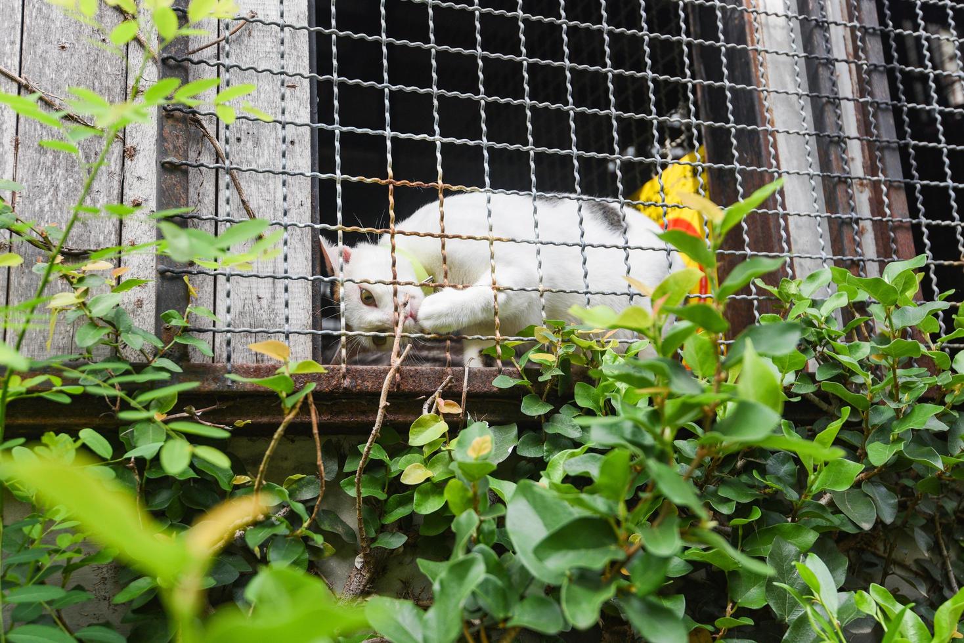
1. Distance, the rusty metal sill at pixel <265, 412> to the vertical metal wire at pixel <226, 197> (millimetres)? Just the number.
234
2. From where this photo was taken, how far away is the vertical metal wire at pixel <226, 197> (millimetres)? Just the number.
1020
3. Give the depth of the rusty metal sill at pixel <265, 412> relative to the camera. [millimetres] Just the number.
979
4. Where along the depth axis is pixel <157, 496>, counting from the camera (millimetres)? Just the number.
921
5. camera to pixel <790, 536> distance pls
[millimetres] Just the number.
921
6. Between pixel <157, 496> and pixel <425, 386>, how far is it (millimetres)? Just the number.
286
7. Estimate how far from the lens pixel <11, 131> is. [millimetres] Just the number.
1064
